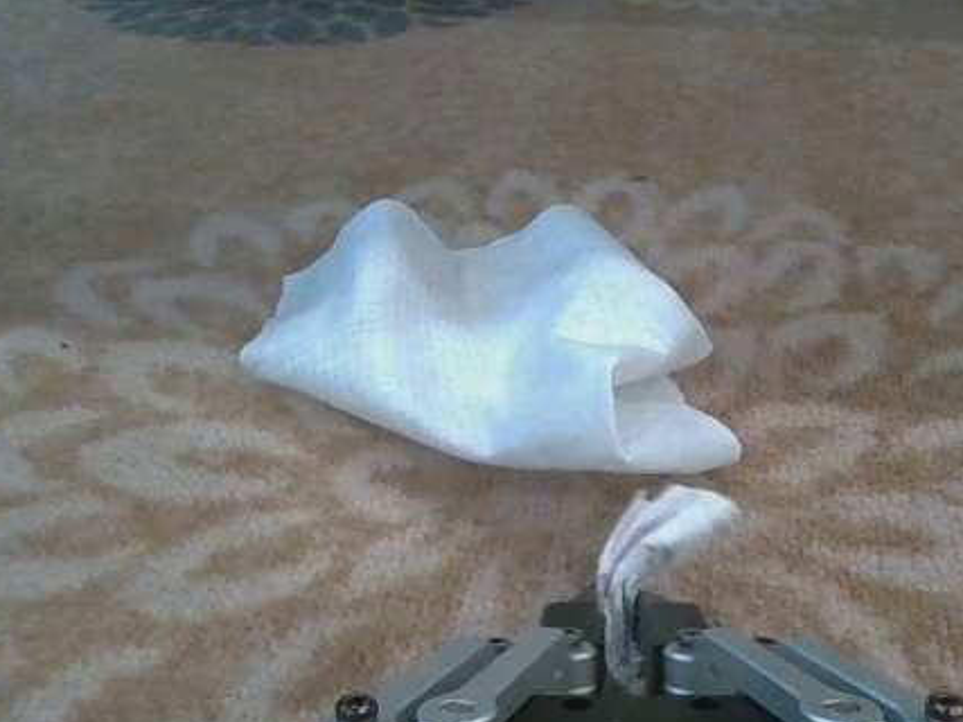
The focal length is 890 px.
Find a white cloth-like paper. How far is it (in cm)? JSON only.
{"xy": [528, 348], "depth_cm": 27.7}
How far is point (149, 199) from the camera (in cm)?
40.3
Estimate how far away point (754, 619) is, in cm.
22.4
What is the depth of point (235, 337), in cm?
32.0
